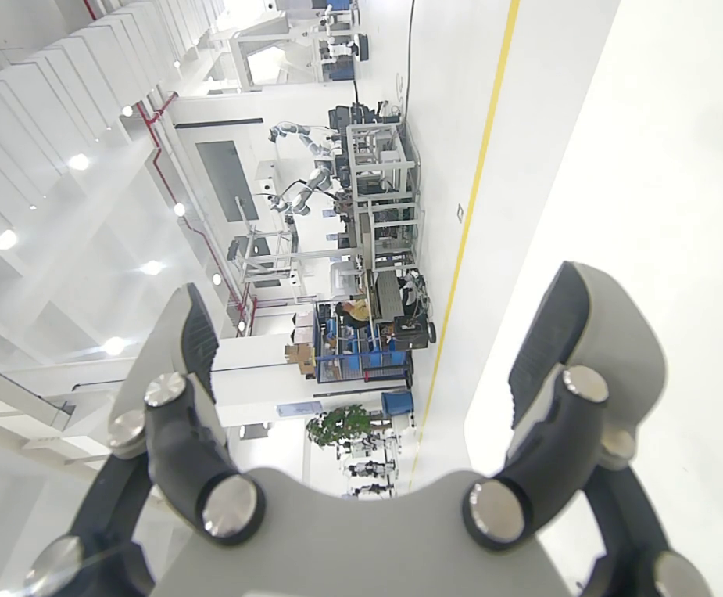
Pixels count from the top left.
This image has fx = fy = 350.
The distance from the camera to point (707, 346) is 0.2 m.
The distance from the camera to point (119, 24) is 3.7 m.
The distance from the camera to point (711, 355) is 0.2 m.
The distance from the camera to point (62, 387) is 5.3 m.
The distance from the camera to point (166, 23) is 4.3 m.
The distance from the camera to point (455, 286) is 3.2 m.
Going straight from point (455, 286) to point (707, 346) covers 3.0 m.
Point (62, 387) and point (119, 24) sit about 4.9 m from each other.
